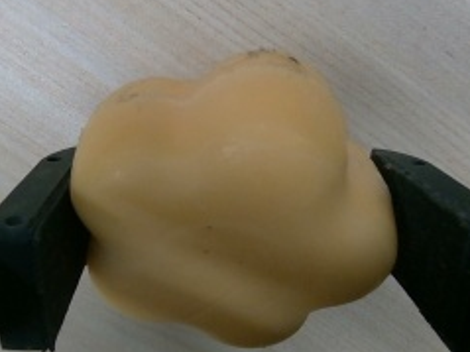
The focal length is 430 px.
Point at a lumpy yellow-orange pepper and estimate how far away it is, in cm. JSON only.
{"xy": [231, 195], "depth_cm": 6.9}
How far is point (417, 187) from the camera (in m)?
0.080
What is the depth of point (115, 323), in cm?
14.8
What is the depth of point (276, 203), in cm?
6.9
